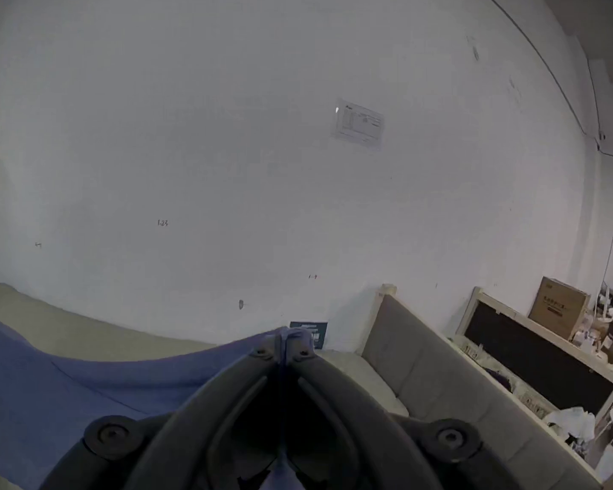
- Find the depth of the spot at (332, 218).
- approximately 942 millimetres
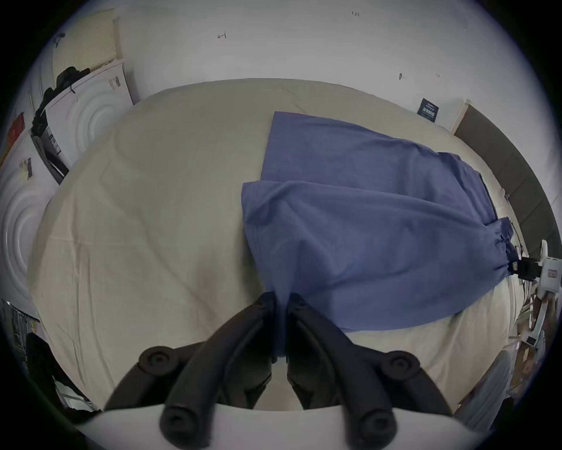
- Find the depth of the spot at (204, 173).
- approximately 187 millimetres
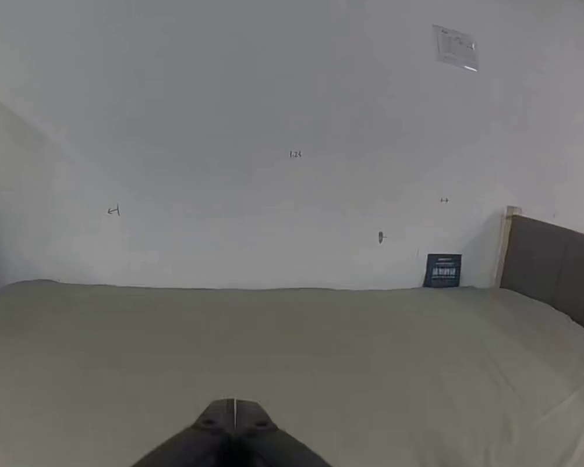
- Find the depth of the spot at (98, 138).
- approximately 1001 millimetres
